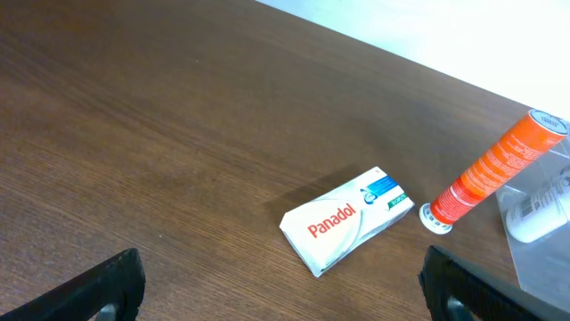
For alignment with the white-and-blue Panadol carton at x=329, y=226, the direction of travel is right.
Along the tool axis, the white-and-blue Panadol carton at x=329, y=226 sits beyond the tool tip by 114 millimeters.
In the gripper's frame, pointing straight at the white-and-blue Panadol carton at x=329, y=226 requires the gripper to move down.
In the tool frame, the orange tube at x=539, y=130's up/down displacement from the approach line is 4 millimeters up.
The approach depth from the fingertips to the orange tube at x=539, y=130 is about 116 millimeters.
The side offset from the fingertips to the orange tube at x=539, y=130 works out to 175 millimeters right.
